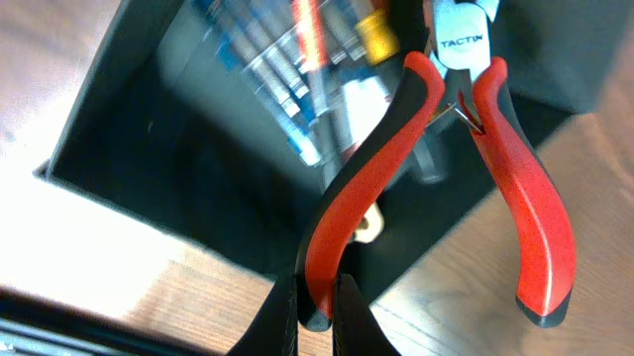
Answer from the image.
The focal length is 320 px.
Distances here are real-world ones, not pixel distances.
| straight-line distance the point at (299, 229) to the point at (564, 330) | 41 cm |
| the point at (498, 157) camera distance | 7 cm |
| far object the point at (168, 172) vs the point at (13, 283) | the point at (13, 283) |
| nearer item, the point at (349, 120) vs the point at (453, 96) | the point at (453, 96) |
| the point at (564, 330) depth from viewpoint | 42 cm |
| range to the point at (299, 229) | 25 cm |
